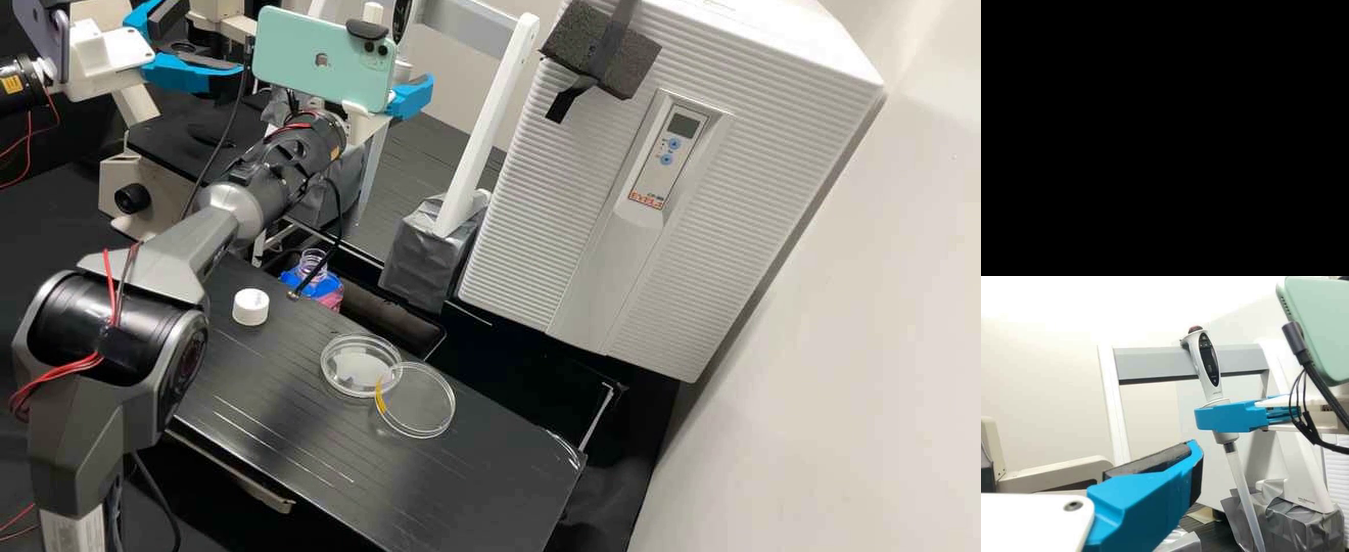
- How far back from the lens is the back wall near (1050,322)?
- 89.4 cm.
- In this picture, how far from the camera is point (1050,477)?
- 26.7 cm.
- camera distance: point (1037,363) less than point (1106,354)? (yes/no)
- No.
